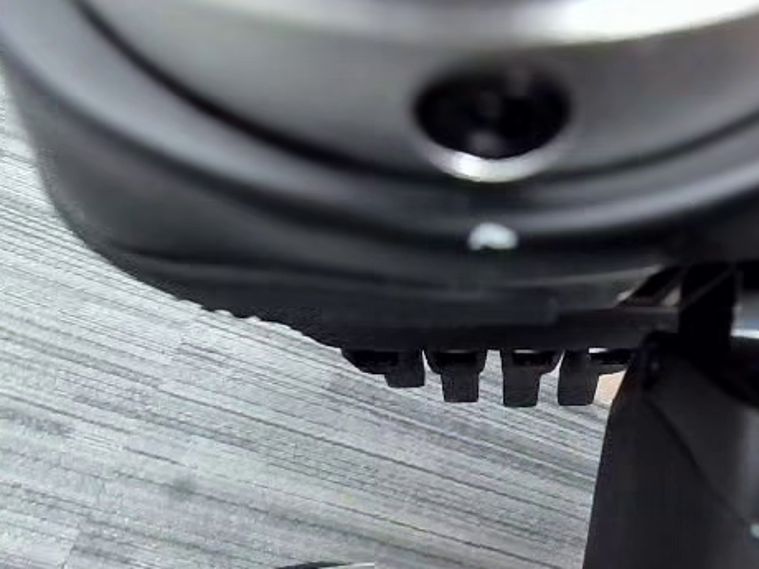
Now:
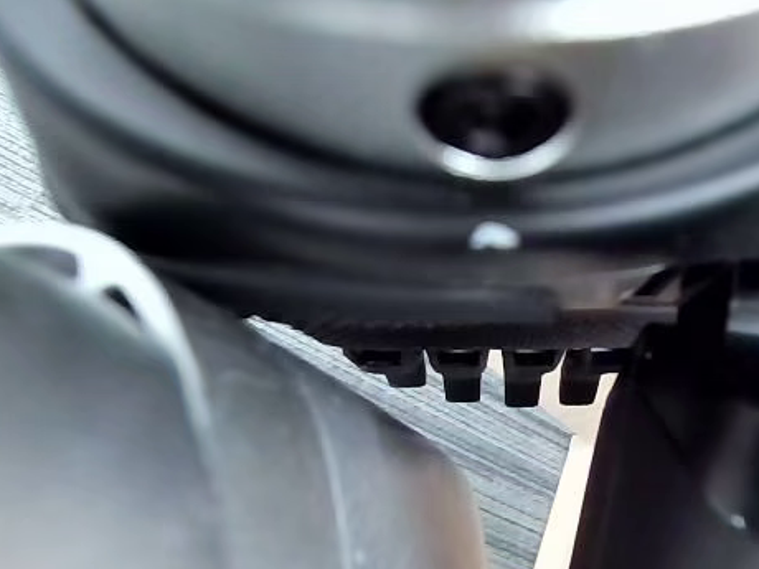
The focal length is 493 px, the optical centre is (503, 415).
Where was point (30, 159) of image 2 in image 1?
hidden
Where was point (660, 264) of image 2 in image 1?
on the gripper
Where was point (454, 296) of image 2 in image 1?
on the gripper
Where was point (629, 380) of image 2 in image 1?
on the gripper
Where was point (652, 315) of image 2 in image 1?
on the gripper
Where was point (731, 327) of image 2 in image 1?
on the gripper
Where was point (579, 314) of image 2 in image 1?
on the gripper
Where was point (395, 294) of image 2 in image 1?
on the gripper
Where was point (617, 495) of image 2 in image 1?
on the gripper
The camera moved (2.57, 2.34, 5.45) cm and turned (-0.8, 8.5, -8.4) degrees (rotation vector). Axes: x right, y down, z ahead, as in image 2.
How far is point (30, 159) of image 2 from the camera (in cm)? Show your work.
Match in image 1: hidden, so can't triangulate
Estimated depth ~ 43.3 cm
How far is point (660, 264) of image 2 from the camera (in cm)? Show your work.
Match in image 1: it moves with the camera, so can't triangulate
Estimated depth ~ 5.7 cm
